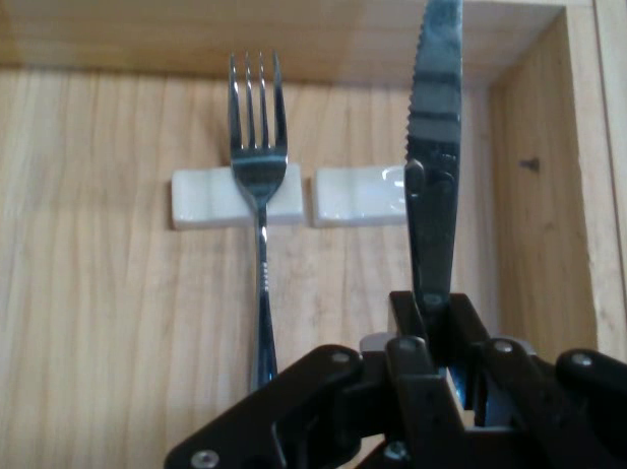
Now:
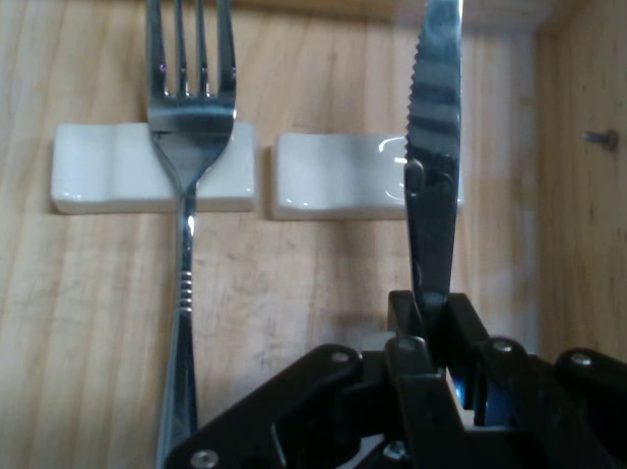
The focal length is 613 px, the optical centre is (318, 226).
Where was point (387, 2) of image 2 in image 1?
[385, 74]
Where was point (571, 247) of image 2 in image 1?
[516, 237]
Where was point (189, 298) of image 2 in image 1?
[266, 281]
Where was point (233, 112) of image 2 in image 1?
[286, 155]
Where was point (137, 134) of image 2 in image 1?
[224, 174]
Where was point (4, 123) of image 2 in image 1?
[131, 171]
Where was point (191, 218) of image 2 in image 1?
[264, 229]
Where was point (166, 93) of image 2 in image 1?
[242, 146]
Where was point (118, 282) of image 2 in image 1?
[215, 274]
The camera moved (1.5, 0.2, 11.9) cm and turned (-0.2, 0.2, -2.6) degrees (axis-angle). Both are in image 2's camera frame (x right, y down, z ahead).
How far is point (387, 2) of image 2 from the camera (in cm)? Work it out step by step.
In image 1: (385, 74)
Lens distortion: small
Without the rotation = (385, 74) rotated by (0.2, -0.2, 2.6) degrees = (390, 75)
Disparity in y = 75 − 2 = 73 px
Pixels from centre = 75 − 226 = -151 px
Depth = (focal length × move down − pixels from centre × move ahead) / disparity = (613 × 0.2 − (-151) × 11.9) / 73 = (122.6 − (-1796.9)) / 73 = 1919.5 / 73 = 26.3 cm
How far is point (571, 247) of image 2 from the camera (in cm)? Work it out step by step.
In image 1: (516, 237)
Lens distortion: small
Without the rotation = (516, 237) rotated by (0.2, -0.2, 2.6) degrees = (513, 244)
Disparity in x = 513 − 571 = -58 px
Pixels from centre = 513 − 318 = 195 px
Depth = (focal length × move right − pixels from centre × move ahead) / disparity = (613 × 1.5 − 195 × 11.9) / (-58) = (919.5 − 2320.5) / (-58) = -1401 / (-58) = 24.2 cm
